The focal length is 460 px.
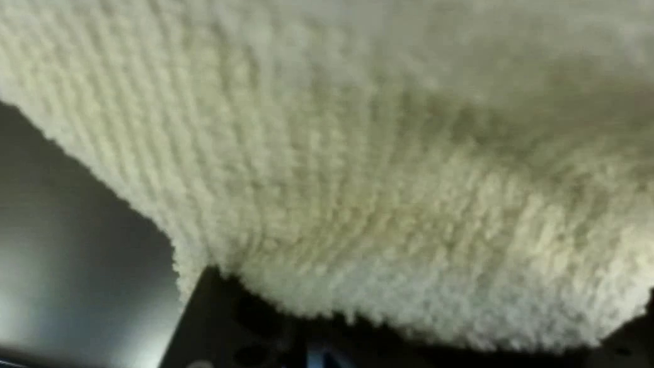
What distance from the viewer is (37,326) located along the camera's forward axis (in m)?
0.267

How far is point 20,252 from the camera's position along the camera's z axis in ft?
0.654

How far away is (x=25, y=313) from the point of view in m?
0.254

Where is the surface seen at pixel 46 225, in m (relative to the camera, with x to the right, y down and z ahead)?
(-0.107, 0.016, 0.180)

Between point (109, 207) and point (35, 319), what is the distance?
14.4 centimetres

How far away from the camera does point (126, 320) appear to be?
9.68 inches

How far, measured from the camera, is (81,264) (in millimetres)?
201

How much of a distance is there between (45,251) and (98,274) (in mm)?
23

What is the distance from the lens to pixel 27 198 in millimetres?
166

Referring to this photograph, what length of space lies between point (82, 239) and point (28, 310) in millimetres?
101

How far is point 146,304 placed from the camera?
0.228 metres

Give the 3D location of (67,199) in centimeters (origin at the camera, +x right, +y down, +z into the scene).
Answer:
(-9.1, 0.5, 16.4)

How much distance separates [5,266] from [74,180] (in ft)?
0.304

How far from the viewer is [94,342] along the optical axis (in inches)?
10.92

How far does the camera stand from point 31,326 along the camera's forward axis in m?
0.268

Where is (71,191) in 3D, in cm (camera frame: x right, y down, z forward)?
(-8.7, 0.3, 16.0)
